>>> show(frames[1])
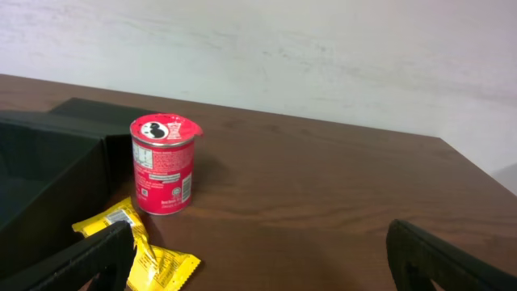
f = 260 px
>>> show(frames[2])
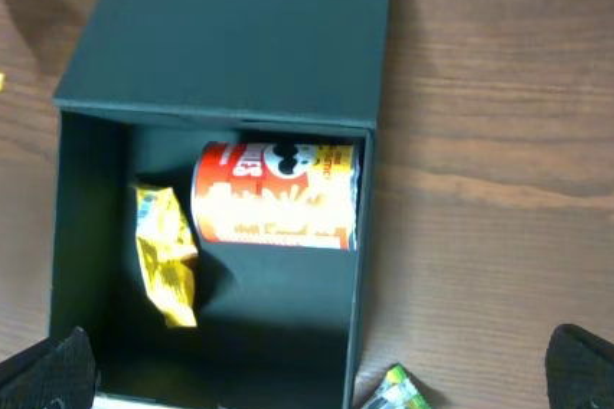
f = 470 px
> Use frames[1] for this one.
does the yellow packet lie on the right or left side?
left
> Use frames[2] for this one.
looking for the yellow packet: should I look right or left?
left
